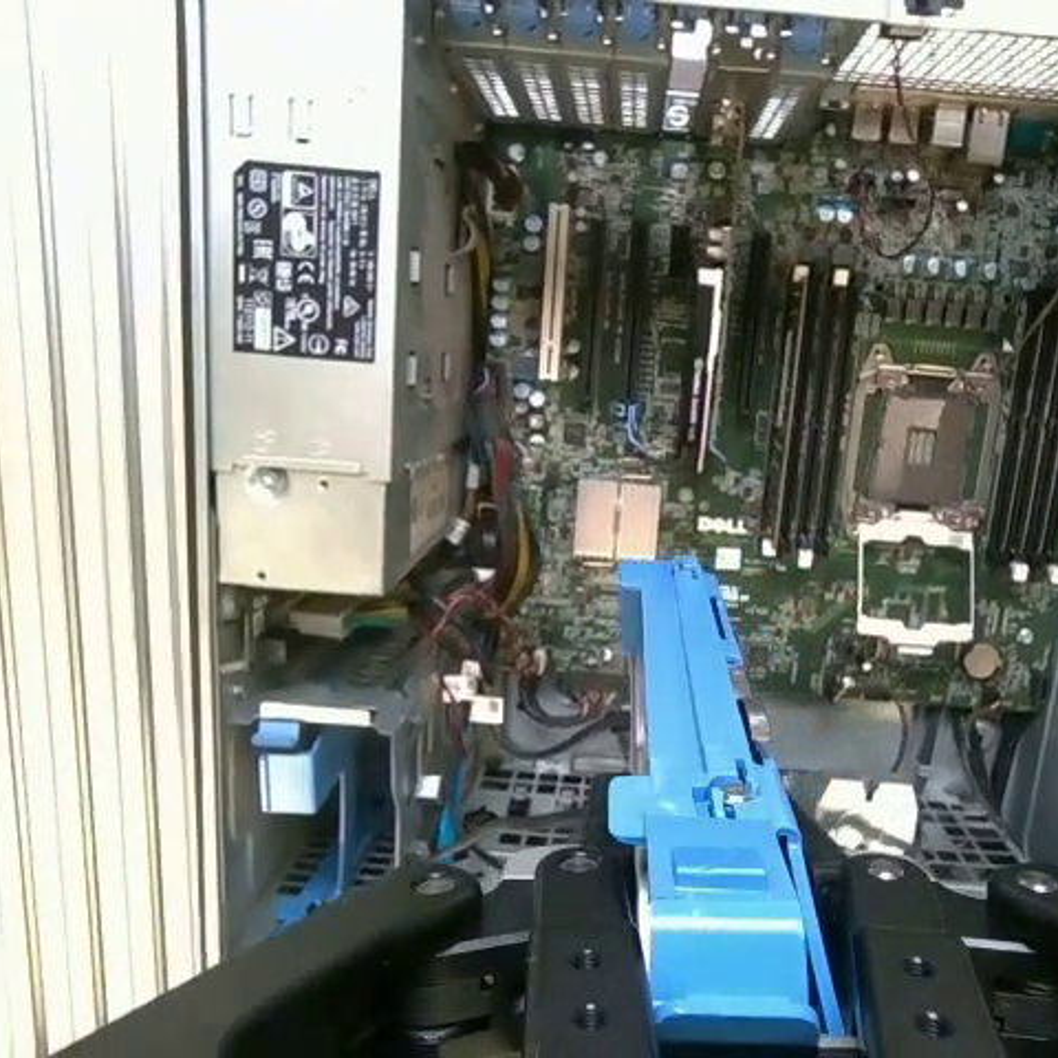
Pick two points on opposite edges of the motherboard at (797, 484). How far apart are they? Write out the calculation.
Physical size ≈ 29.8 cm
Opposite edges: (785, 692), (818, 131)
Size in the image = √((818 − 785)² + (692 − 131)²) = 562 px
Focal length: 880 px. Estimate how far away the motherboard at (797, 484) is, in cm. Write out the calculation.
Depth = focal length × physical size / size in the image = 880 × 29.8 / 562 = 46.7 cm
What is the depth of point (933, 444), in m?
0.47
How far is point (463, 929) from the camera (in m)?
0.10
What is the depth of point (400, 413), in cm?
32.8
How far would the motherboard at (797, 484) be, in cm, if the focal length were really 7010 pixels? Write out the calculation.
Depth = focal length × physical size / size in the image = 7010 × 29.8 / 562 = 371.7 cm
